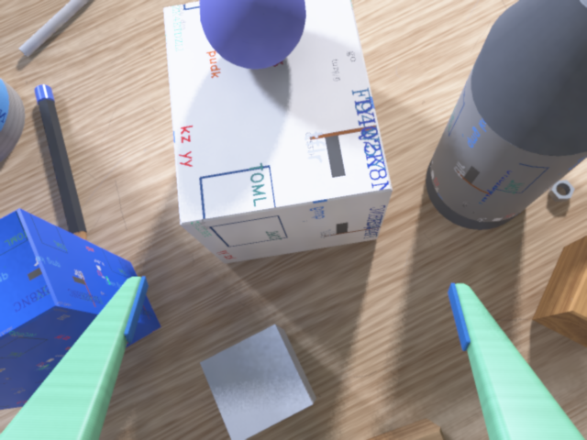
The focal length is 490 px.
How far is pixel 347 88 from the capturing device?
0.629 ft

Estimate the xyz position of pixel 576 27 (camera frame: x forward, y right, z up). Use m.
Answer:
(0.124, 0.072, 0.049)

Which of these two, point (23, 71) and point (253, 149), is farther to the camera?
point (23, 71)

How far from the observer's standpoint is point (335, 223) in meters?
0.21

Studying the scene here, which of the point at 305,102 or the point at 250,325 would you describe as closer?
the point at 305,102

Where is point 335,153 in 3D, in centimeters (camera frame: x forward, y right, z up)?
(18.4, 1.6, 2.5)

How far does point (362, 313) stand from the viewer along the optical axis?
0.24 m

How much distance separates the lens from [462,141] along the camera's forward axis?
0.19 metres

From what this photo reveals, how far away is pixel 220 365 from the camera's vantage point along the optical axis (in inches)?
8.06

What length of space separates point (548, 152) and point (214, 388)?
154 millimetres

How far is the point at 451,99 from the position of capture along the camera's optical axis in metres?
0.27

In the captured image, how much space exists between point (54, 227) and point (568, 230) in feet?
0.78

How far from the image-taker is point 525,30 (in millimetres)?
137

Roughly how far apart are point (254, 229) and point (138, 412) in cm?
11.3

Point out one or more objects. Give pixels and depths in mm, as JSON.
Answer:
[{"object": "box", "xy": [276, 140], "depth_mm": 188}, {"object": "nut", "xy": [567, 189], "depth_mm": 246}, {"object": "pencil", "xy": [60, 161], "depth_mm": 269}, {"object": "ball", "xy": [253, 29], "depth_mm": 166}, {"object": "block", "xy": [258, 382], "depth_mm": 201}, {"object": "bottle", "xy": [515, 116], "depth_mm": 149}]

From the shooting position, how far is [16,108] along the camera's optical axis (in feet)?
0.93

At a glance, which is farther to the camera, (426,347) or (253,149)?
(426,347)

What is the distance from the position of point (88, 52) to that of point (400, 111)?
19.3 centimetres
